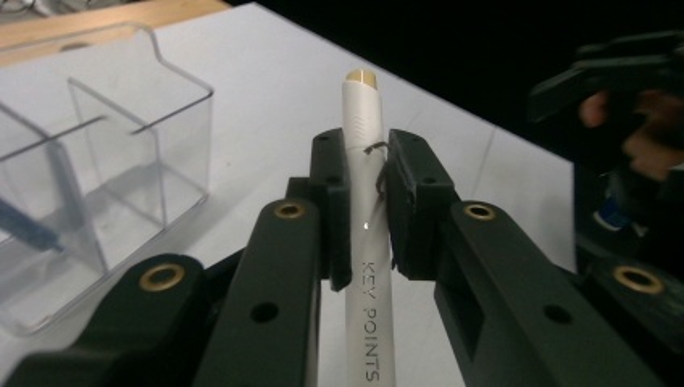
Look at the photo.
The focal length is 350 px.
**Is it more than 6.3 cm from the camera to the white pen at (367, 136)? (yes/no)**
Yes

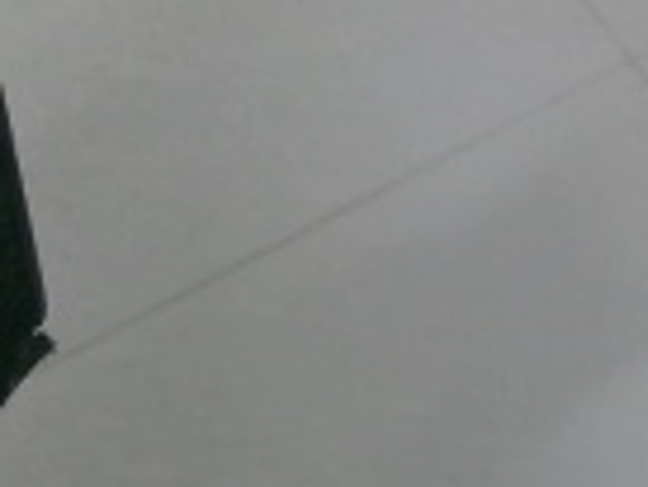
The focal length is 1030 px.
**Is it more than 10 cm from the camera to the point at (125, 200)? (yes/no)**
Yes

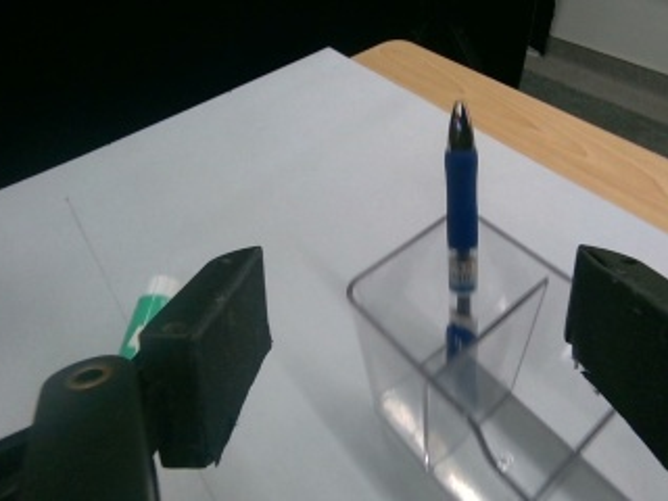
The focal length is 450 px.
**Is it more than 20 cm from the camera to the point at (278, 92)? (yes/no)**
Yes

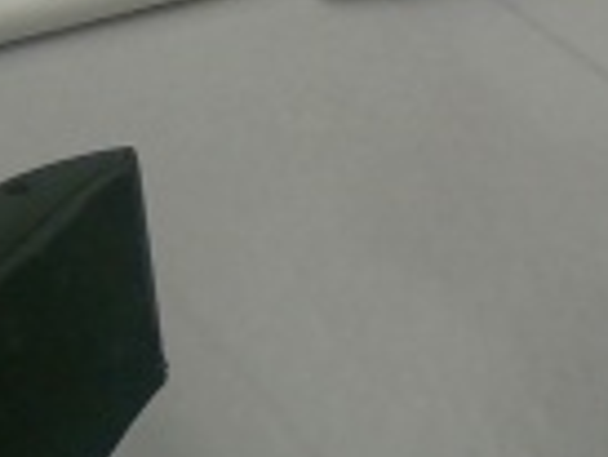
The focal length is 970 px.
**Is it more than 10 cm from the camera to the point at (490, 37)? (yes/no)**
Yes

